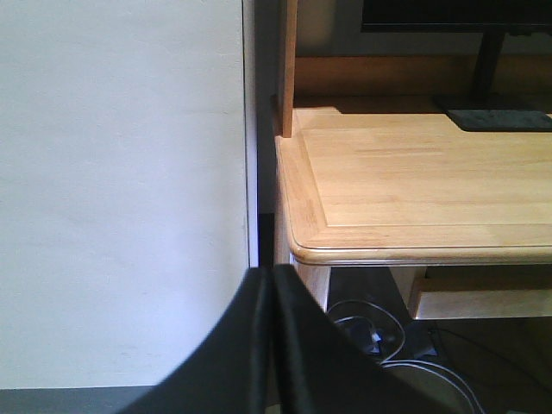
Taking depth into account, the spot at x=297, y=348 and the spot at x=32, y=232 are 82 cm apart.
Taking depth into account, the spot at x=217, y=18 and the spot at x=61, y=313 are 66 cm apart.
Taking depth into account, the spot at x=180, y=59 and the spot at x=379, y=209 are 36 cm apart.
Along the optical axis, the spot at x=61, y=313 is offset behind the spot at x=180, y=59 by 25 cm.
From the viewpoint of this photo, the spot at x=217, y=18 is 60 cm away.
The range from the camera to the spot at x=91, y=381 is 98 cm.
Relative to the camera, the spot at x=379, y=209 is deeper than the spot at x=297, y=348 by 44 cm.
